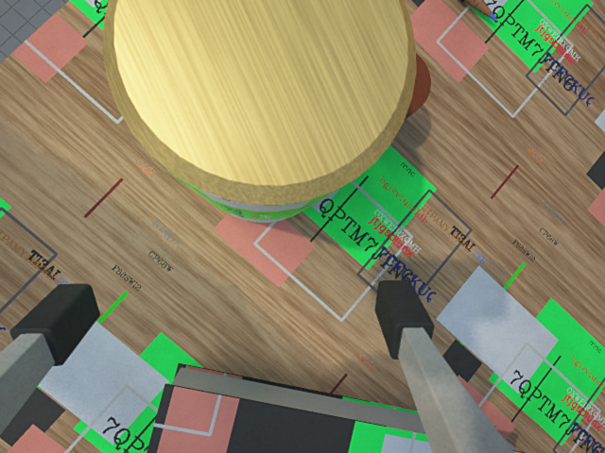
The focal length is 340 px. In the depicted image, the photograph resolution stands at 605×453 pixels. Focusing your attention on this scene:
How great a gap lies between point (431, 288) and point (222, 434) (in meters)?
0.131

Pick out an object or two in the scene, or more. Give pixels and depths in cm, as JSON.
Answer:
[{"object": "can", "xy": [262, 92], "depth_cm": 7.7}]

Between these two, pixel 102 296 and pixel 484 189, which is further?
pixel 484 189

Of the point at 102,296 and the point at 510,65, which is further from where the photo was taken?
the point at 510,65

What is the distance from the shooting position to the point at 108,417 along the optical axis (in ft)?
0.567

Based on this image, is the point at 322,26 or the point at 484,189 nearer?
the point at 322,26

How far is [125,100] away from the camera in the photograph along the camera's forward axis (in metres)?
0.074

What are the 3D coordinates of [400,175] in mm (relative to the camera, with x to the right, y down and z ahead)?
(56, -29, 196)

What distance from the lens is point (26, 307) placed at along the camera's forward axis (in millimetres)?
170

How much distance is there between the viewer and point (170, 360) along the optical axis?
17.7 centimetres

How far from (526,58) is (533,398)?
20.5 centimetres

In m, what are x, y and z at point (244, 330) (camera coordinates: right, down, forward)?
(-0.031, 0.056, 0.182)

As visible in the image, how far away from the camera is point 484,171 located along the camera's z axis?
0.202 metres

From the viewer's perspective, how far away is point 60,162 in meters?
0.173

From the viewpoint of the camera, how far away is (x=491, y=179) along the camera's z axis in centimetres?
20.3

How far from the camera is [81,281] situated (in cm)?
17.3

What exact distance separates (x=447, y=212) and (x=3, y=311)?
23.9cm

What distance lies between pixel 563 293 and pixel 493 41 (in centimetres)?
15.8
